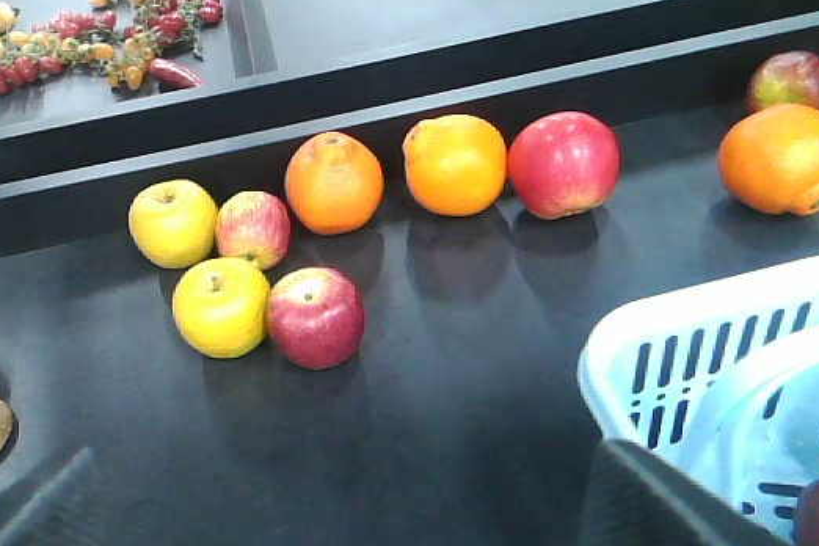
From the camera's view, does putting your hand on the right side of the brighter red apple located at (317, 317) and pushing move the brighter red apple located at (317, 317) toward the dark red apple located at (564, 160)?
No
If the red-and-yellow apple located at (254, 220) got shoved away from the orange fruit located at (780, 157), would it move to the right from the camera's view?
No
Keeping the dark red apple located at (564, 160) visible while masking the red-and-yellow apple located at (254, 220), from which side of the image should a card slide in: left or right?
Left
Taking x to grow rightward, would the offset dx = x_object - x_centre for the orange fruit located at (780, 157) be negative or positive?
Positive
